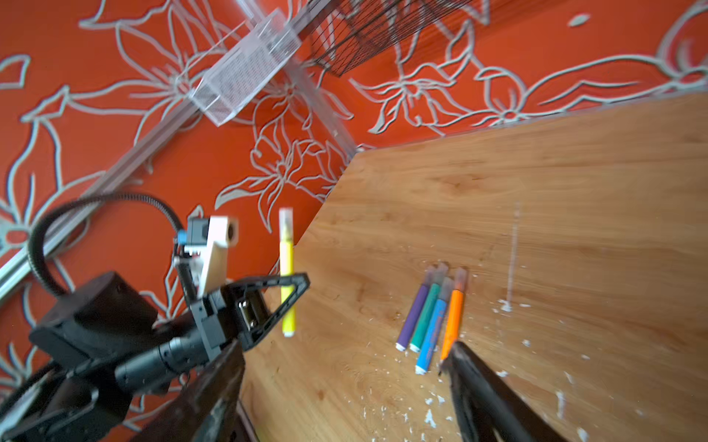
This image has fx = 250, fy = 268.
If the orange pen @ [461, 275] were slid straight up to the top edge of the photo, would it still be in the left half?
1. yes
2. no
2. no
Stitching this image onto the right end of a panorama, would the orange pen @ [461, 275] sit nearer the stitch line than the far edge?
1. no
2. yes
1. no
